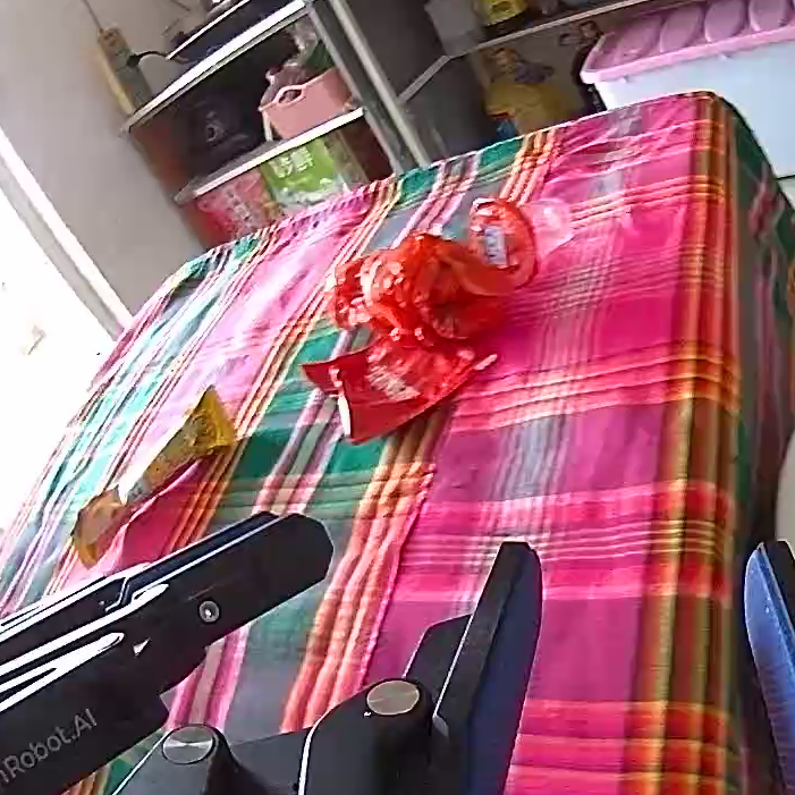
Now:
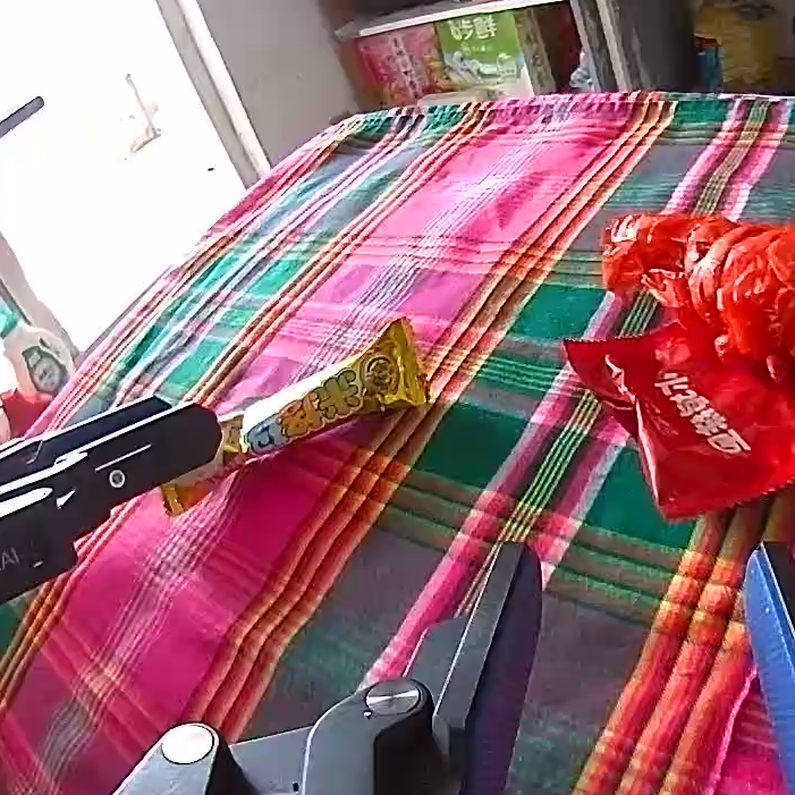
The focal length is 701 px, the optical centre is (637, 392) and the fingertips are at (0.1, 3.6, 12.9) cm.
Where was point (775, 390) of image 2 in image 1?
[433, 352]
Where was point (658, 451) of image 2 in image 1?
[352, 413]
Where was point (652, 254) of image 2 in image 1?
[347, 291]
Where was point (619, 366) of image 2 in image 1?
[338, 371]
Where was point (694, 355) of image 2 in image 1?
[389, 350]
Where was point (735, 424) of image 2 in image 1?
[410, 382]
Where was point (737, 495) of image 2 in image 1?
[398, 421]
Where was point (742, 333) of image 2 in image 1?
[396, 320]
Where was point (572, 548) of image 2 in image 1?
[316, 490]
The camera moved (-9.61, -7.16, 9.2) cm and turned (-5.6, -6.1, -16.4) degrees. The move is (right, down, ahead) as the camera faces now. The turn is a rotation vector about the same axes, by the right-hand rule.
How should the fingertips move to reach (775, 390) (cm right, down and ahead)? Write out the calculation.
Match in image 1: (433, 352)
Lens distortion: small
Corrected for the turn = (433, 352) rotated by (5.6, 6.1, 16.4) degrees = (538, 240)
Disparity in x = 538 − 775 = -237 px
Pixels from centre = 538 − 637 = -99 px
Depth = (focal length × move right − pixels from centre × move ahead) / disparity = (701 × (-9.61) − (-99) × 9.2) / (-237) = (-6736.61 − (-910.8)) / (-237) = -5825.81 / (-237) = 24.6 cm
Right of the camera = (x − centre x) × depth / focal length = (775 − 637) × 24.6 / 701 = 4.8 cm
Down from the camera = (y − centre y) × depth / focal length = (390 − 392) × 24.6 / 701 = -0.1 cm
From the fingertips = (right, down, depth) − fingertips = (4.8, -0.1, 24.6) − (0.1, 3.6, 12.9) = (4.7, -3.7, 11.7) cm
If I closed now, would that point be between the fingertips? no
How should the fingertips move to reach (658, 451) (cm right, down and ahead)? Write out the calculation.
Match in image 1: (352, 413)
Lens distortion: too large to triangulate
Estimated depth ≈ 21.4 cm
Right of the camera = (x − centre x) × depth / focal length = (658 − 637) × 21.4 / 701 = 0.6 cm
Down from the camera = (y − centre y) × depth / focal length = (451 − 392) × 21.4 / 701 = 1.8 cm
From the fingertips = (right, down, depth) − fingertips = (0.6, 1.8, 21.4) − (0.1, 3.6, 12.9) = (0.5, -1.8, 8.5) cm
If I closed now, would that point be between the fingertips? no
